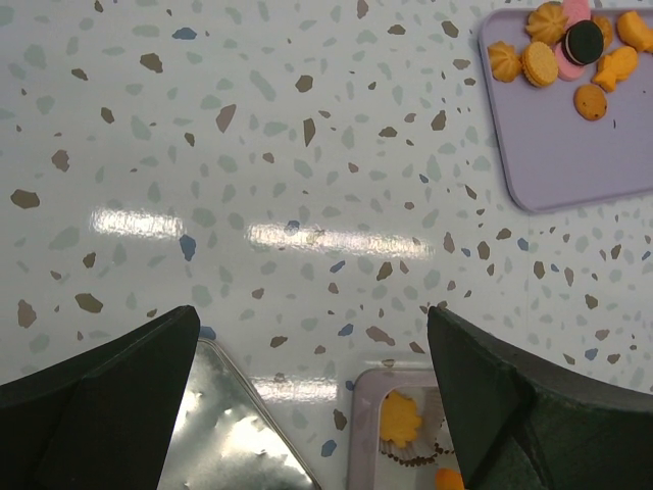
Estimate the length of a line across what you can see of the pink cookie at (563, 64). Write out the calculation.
Actual span ~ 3.5 cm
Edge pixels: (555, 57), (578, 77)
Apparent span = sqrt((578 - 555)**2 + (77 - 57)**2) = 30 px
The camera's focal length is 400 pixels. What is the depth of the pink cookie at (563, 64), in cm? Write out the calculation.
Distance from the camera = focal length * actual span / apparent span = 400 * 3.5 / 30 = 46.7 cm
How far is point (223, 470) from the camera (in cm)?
32.2
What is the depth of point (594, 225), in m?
0.446
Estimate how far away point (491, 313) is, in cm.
40.2
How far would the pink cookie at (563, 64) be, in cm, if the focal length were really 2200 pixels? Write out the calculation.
Distance from the camera = focal length * actual span / apparent span = 2200 * 3.5 / 30 = 256.7 cm
